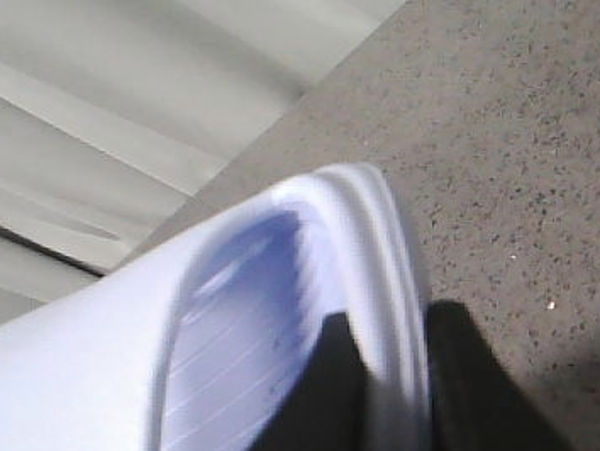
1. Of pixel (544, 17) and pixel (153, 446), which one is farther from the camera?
Pixel (544, 17)
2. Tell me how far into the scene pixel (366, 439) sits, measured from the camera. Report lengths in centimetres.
Approx. 8.5 centimetres
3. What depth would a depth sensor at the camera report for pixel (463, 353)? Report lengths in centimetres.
Approx. 9.7 centimetres
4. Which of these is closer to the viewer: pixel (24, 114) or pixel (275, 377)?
Pixel (275, 377)
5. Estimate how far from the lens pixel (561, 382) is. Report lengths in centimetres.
Approx. 30.5 centimetres
